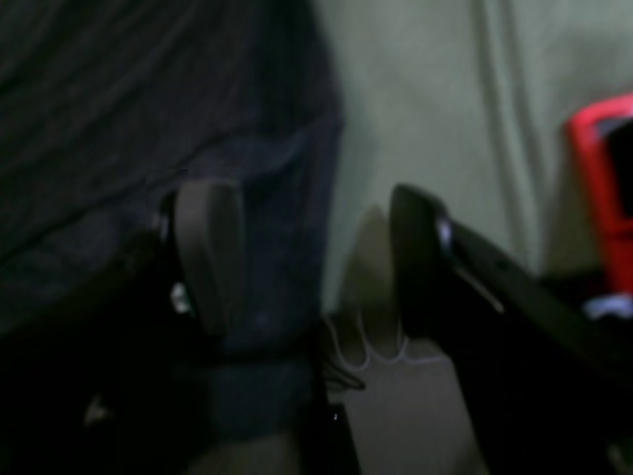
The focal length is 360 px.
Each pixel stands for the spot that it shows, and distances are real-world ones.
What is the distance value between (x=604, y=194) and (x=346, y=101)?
8.4cm

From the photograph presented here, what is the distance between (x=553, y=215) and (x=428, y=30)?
0.072 meters

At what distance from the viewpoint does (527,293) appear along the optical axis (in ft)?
0.218

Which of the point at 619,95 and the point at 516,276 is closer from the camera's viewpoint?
the point at 516,276

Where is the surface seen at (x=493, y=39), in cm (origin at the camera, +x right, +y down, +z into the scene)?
(5.5, -6.1, 11.1)

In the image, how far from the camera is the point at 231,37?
13.8cm

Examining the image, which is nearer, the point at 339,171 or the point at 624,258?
the point at 624,258

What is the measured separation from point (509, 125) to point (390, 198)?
0.042m

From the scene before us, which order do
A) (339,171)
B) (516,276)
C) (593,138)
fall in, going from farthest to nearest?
(339,171) > (593,138) > (516,276)

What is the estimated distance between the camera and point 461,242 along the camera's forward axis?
3.21 inches

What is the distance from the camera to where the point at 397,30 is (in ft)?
0.411

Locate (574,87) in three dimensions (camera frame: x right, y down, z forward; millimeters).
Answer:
(74, -43, 103)

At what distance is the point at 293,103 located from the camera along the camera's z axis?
12.9cm

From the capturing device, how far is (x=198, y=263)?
0.278 feet

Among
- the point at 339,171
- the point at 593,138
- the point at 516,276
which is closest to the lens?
the point at 516,276

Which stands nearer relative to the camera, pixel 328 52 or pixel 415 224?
pixel 415 224

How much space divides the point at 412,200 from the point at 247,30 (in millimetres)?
95

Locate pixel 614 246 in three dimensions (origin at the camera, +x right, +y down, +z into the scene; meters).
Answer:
(0.077, 0.002, 0.093)

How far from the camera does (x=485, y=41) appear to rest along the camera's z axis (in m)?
0.113

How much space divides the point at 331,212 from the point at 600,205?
0.075 metres

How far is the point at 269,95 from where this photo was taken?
0.131 m

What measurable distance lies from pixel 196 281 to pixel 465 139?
0.093 meters

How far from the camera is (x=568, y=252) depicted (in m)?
0.102
